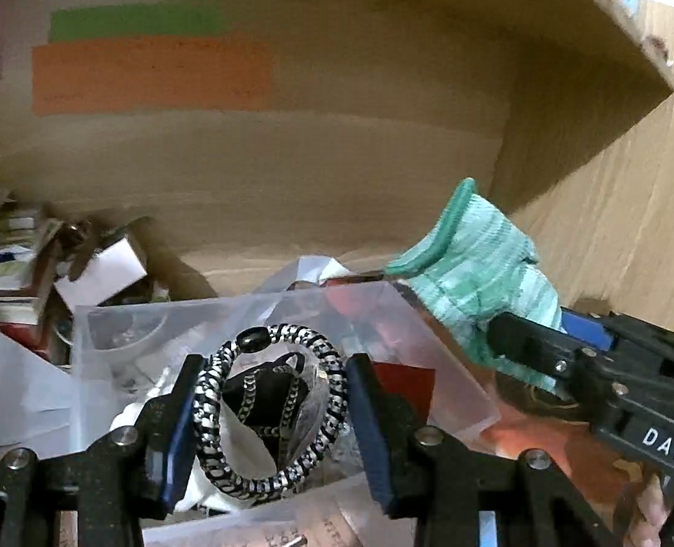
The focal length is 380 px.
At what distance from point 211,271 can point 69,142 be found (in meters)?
0.193

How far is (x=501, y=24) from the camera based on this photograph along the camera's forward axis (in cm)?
29.9

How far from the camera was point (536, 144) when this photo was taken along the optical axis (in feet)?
1.305

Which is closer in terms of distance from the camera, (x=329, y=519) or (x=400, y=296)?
(x=329, y=519)

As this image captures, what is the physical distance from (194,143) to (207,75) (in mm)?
62

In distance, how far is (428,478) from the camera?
70mm

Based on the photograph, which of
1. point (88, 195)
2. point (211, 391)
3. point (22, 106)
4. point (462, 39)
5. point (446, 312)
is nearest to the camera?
point (211, 391)

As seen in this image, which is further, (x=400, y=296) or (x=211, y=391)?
(x=400, y=296)

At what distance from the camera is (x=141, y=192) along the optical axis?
0.294 m

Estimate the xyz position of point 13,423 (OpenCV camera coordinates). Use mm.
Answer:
(-221, 109, 173)

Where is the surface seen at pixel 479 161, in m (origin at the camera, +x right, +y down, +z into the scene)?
(0.188, -0.142, 0.447)

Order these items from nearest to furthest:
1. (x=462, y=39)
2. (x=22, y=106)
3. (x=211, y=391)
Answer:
1. (x=211, y=391)
2. (x=22, y=106)
3. (x=462, y=39)

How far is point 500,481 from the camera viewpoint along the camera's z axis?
0.069m

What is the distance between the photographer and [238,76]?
10.91 inches

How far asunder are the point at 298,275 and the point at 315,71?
0.702 feet

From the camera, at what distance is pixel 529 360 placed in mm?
138

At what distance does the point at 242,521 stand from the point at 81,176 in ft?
0.953

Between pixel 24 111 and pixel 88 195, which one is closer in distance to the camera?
pixel 24 111

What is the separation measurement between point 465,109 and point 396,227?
16.7cm

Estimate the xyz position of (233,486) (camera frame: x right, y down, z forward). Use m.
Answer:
(-0.028, 0.062, 0.093)

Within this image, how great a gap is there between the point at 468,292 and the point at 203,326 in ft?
0.722

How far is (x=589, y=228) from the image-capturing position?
0.350 metres

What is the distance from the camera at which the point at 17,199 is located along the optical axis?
9.26 inches
